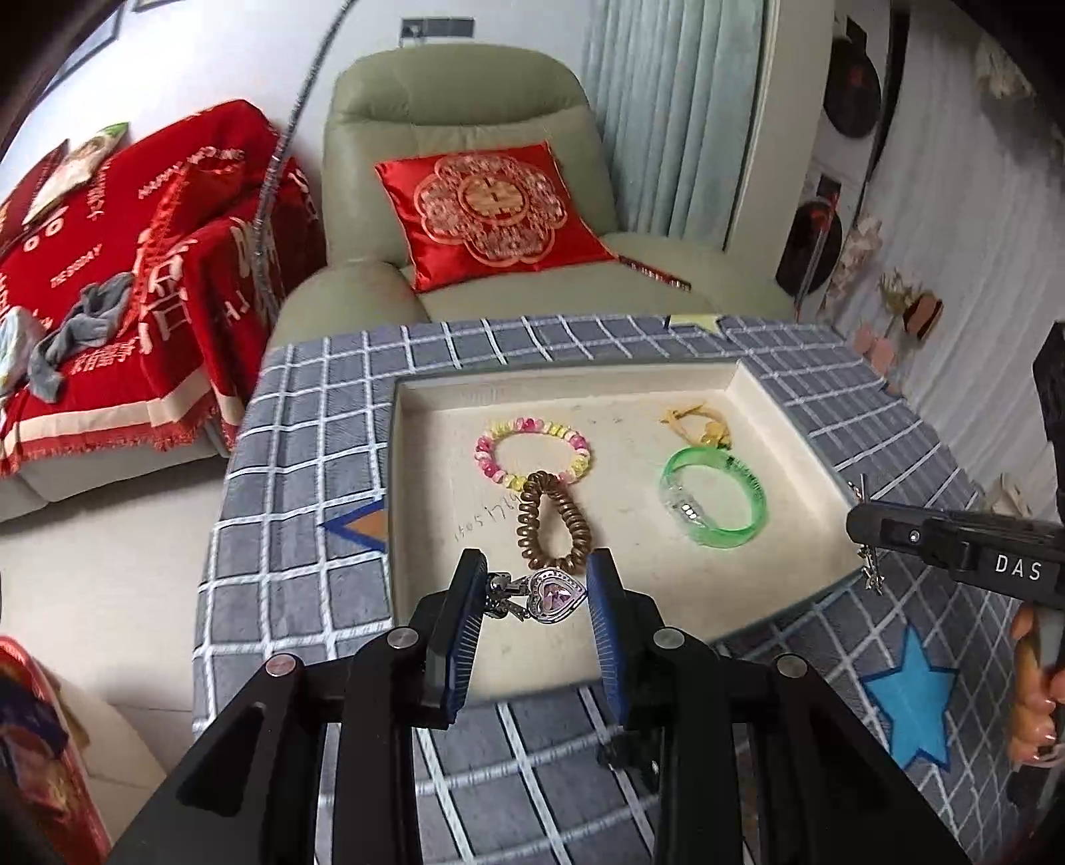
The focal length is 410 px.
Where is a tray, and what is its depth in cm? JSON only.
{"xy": [445, 509], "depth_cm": 23.5}
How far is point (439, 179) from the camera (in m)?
0.68
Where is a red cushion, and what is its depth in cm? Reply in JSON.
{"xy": [474, 214], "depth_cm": 68.6}
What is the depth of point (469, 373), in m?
0.28
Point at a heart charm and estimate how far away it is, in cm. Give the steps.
Location: (556, 593)
Endpoints: (530, 616), (570, 576)
Span in the image = sqrt((570 - 530)^2 + (616 - 576)^2) = 57 px
True span ≈ 1.8 cm
Distance = focal length * true span / span in the image = 410 * 1.8 / 57 = 12.9 cm
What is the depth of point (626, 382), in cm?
31.5
